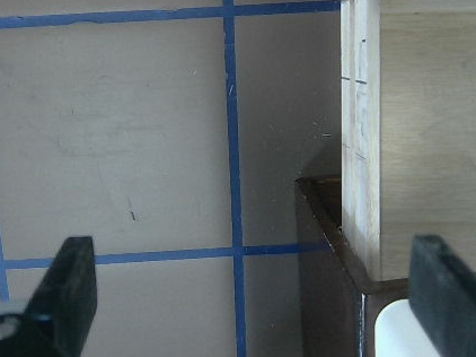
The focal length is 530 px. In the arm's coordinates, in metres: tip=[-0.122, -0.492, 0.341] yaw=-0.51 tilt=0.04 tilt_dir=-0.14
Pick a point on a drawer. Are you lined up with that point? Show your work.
Drawer: at (454, 126)
Spot straight below the gripper: (220, 85)
Error right in the image: about 0.164 m
Error up in the image: about -0.017 m
Image right, in the arm's axes = (cos(yaw), sin(yaw)) = (cos(-0.51), sin(-0.51)) = (0.873, -0.488)
Image up, in the arm's axes = (-sin(yaw), cos(yaw)) = (0.488, 0.873)
Move = error right * image right + error up * image up = 0.164 * (0.873, -0.488) + (-0.017) * (0.488, 0.873) = (0.135, -0.095) m
Target = tip + move = (-0.122, -0.492) + (0.135, -0.095) = (0.013, -0.587) m
Distance to move = sqrt(0.135^2 + (-0.095)^2) = 0.165 m
Lined up (within 0.02 m)? 0.165 >= 0.02, so no
